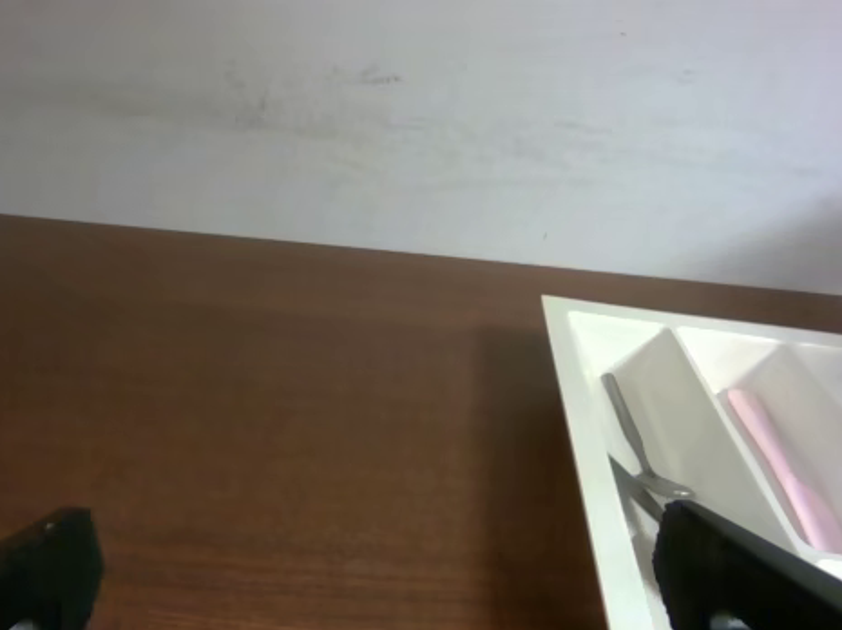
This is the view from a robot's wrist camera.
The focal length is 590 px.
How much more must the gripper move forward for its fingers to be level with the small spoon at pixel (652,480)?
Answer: 0.203 m
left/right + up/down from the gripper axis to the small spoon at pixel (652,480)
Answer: Right: 0.161 m, down: 0.164 m
